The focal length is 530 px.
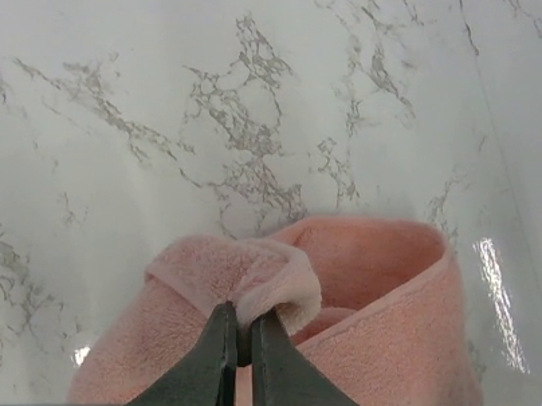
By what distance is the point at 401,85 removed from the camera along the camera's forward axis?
359 millimetres

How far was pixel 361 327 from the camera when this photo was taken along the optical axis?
9.54 inches

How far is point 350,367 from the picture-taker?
0.782 ft

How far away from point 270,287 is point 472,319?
23.9 centimetres

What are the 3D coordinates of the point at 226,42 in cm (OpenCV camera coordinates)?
(-2.9, -10.1, 34.2)

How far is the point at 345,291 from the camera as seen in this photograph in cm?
31.5

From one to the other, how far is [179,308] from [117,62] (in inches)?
7.50

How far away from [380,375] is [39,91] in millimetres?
250

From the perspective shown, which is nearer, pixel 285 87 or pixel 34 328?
pixel 34 328

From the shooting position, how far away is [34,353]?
28.5 centimetres

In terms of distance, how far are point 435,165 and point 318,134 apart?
8.1cm

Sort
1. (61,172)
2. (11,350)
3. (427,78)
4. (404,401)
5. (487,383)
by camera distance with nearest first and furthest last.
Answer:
(404,401), (11,350), (61,172), (487,383), (427,78)

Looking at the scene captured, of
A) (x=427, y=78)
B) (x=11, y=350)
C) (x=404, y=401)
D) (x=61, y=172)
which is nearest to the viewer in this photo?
(x=404, y=401)

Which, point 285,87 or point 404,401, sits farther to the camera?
point 285,87

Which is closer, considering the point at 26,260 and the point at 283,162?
the point at 26,260

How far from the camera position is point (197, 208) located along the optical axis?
31.8 centimetres

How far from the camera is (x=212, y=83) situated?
335mm

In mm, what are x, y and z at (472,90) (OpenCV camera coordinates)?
(137, -76, 369)

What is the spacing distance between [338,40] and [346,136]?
0.211 ft

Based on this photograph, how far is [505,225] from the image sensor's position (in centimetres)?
35.5

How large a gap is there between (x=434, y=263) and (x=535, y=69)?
181 millimetres

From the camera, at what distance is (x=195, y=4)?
1.124 feet

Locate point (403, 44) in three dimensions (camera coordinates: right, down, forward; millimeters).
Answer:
(88, -105, 365)
